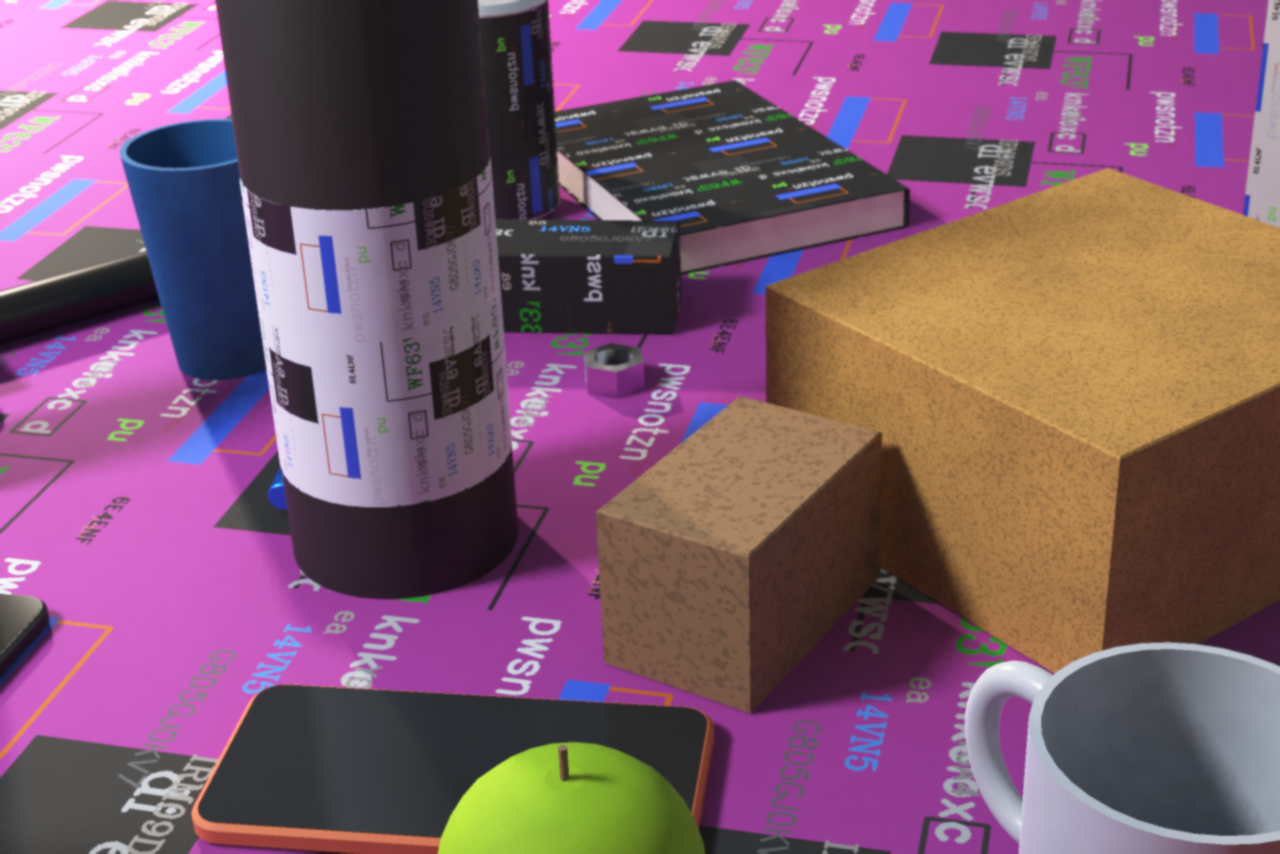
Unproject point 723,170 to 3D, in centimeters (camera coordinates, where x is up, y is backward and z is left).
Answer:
(13.8, -103.3, -4.5)

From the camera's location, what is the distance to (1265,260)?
729mm

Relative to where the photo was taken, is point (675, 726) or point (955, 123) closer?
point (675, 726)

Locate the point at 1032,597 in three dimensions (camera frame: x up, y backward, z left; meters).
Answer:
(-0.058, -0.654, -0.134)

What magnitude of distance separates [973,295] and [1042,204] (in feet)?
0.32

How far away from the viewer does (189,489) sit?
0.79 metres

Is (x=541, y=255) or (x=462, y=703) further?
(x=541, y=255)

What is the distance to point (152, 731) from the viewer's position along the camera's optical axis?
64.8cm

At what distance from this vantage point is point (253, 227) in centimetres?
66.7

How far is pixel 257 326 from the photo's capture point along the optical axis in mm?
876

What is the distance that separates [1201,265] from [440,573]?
1.015 ft

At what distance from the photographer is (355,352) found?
0.67 meters

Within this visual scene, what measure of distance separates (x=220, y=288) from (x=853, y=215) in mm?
333

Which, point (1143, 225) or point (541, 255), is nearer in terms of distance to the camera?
point (1143, 225)

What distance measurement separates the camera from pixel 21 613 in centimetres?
70.0

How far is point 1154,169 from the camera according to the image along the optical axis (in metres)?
1.07

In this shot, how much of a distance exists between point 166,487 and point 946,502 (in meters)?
0.33
